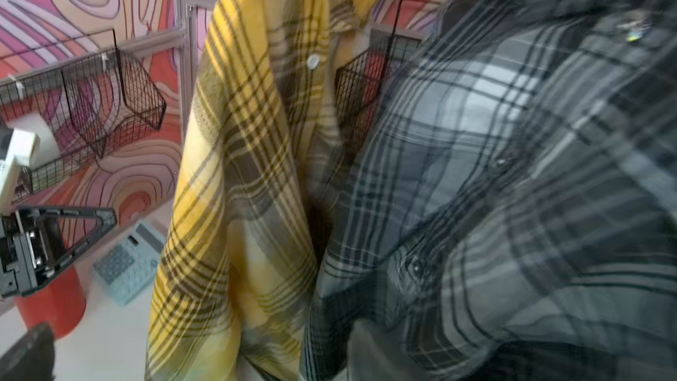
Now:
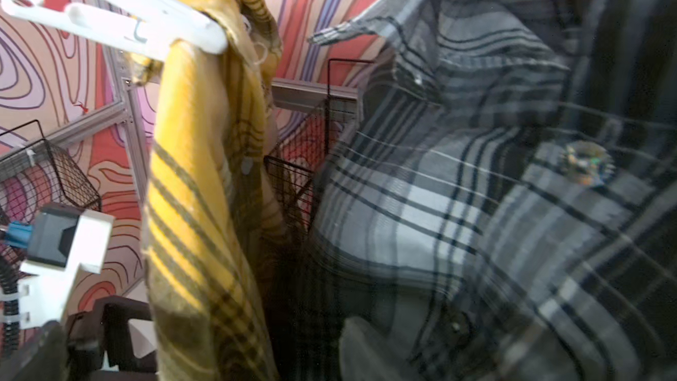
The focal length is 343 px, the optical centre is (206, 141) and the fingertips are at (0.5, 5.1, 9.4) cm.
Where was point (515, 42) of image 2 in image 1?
out of view
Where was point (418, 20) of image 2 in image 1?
out of view
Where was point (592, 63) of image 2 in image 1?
out of view
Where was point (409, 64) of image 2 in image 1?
out of view
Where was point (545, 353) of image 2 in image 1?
[570, 151]
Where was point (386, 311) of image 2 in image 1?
[438, 170]
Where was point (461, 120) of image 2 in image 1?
[540, 14]
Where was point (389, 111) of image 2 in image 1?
[471, 20]
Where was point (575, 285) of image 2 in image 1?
[602, 103]
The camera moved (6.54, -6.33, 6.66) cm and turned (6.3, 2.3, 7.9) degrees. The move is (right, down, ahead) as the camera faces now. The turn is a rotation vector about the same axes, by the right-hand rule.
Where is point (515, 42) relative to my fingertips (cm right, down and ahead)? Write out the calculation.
Match in image 1: out of view, so can't triangulate
Estimated depth ≈ 13.9 cm
Right of the camera ≈ 12.6 cm
Down from the camera ≈ -3.8 cm
Offset = (right, down, depth) - fingertips = (12.6, -3.8, 13.9) - (0.5, 5.1, 9.4) = (12.1, -8.9, 4.5) cm
Is that point where the fingertips would close? no
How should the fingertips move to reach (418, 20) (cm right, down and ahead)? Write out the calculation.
Match in image 1: out of view, so can't triangulate
Estimated depth ≈ 15.7 cm
Right of the camera ≈ 9.7 cm
Down from the camera ≈ -5.2 cm
Offset = (right, down, depth) - fingertips = (9.7, -5.2, 15.7) - (0.5, 5.1, 9.4) = (9.2, -10.3, 6.3) cm
Is that point where the fingertips would close? no
